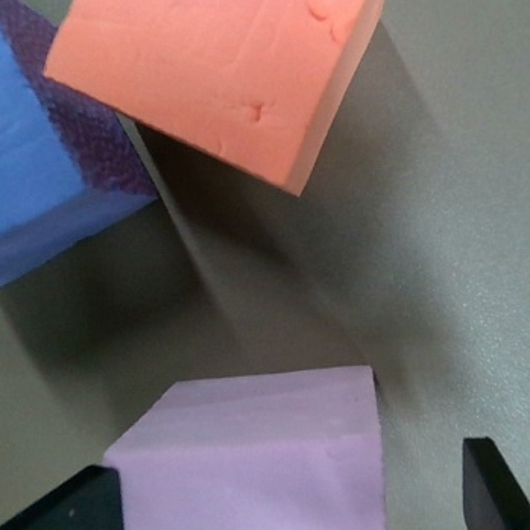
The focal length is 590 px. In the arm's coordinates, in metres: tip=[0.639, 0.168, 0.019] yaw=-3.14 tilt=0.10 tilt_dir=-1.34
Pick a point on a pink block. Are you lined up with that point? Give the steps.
Pink block: at (254, 486)
Spot straight below the gripper: (291, 450)
Gap right in the image ≈ -0.005 m
Gap up in the image ≈ 0.006 m, ignoring height (the point only appears below the landing spot because of the viewpoint)
Image right, in the arm's axes = (cos(yaw), sin(yaw)) = (cos(-3.14), sin(-3.14)) = (-1.000, -0.002)
Image up, in the arm's axes = (-sin(yaw), cos(yaw)) = (0.002, -1.000)
Move = gap right × image right + gap up × image up = -0.005 × (-1.000, -0.002) + 0.006 × (0.002, -1.000) = (0.005, -0.006) m
Target = tip + move = (0.639, 0.168) + (0.005, -0.006) = (0.644, 0.162) m
Length of the move = √(0.005² + (-0.006)²) = 0.008 m
Lined up (within 0.02 m)? 0.008 < 0.02, so yes
